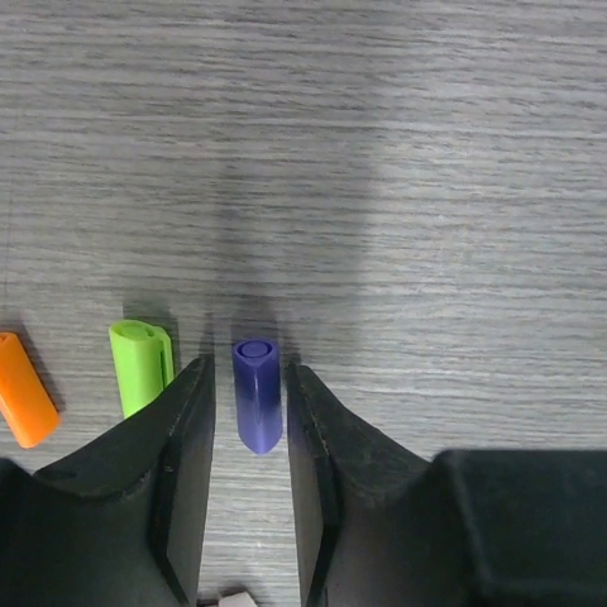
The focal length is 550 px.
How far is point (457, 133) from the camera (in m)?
0.122
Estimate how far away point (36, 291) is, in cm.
13.8
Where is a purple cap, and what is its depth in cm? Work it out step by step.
Position in the image: (256, 353)
Opposite edges: (254, 339), (261, 453)
Size in pixels = sqrt((261 - 254)^2 + (453 - 339)^2) = 114 px
Physical size ≈ 3.2 cm
Distance = focal length * physical size / size in pixels = 550 * 3.2 / 114 = 15.4 cm
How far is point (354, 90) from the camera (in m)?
0.117
